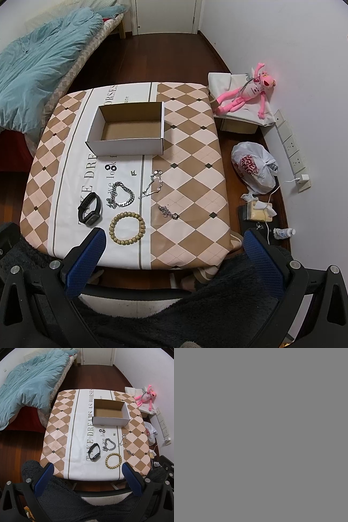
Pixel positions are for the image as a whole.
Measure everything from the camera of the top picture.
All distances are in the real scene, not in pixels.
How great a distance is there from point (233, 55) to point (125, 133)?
50.55 inches

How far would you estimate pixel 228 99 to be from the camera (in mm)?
868

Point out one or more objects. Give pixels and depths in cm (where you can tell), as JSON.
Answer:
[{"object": "thin silver bracelet", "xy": [153, 184]}, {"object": "chunky silver chain", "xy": [120, 195]}, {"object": "plastic bag", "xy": [252, 166], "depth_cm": 71.7}, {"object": "wooden bead bracelet", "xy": [127, 227]}, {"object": "pink plush toy", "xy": [245, 96], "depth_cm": 83.6}, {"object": "black watch band", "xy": [90, 209]}]

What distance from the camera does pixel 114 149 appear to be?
37.7 cm

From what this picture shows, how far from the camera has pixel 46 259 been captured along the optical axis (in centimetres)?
28.6

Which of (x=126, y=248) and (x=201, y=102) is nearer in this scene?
(x=126, y=248)

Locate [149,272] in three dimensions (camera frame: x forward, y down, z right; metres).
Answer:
(0.664, 0.457, -0.113)

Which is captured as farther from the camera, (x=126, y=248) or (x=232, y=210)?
(x=232, y=210)

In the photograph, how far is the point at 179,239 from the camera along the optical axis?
1.088 ft

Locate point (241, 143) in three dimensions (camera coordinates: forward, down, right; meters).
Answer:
(0.875, -0.176, 0.384)

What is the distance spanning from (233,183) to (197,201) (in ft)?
1.883

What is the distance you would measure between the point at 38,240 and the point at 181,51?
199.2 cm

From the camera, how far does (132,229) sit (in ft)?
1.101

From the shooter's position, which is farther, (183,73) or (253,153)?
(183,73)

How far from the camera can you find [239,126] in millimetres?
881

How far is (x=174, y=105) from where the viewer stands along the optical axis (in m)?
0.485

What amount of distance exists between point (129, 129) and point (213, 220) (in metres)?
0.320

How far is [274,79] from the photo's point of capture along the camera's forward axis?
68.0 cm
